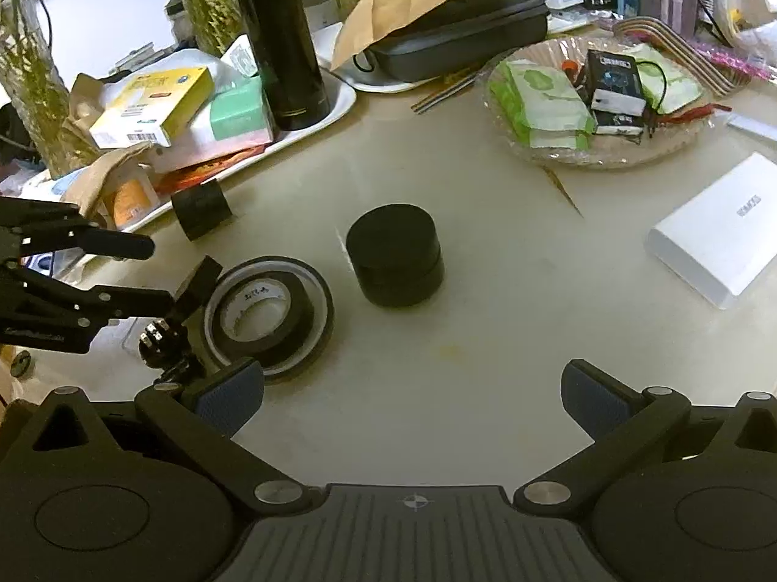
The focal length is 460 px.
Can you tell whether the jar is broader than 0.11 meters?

no

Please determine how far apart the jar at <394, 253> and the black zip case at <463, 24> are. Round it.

0.29 meters

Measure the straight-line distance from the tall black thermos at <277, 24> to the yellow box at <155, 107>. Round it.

0.15 meters

